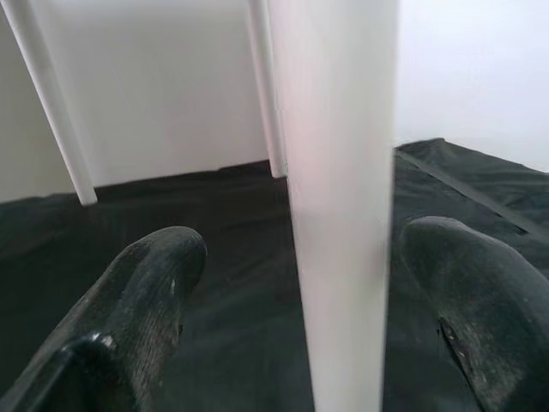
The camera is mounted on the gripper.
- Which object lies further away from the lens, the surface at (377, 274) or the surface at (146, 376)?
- The surface at (377, 274)
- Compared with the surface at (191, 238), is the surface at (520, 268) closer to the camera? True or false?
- True
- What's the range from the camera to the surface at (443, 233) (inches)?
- Approximately 3.2 inches
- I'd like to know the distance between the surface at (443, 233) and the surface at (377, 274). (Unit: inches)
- Approximately 1.1 inches
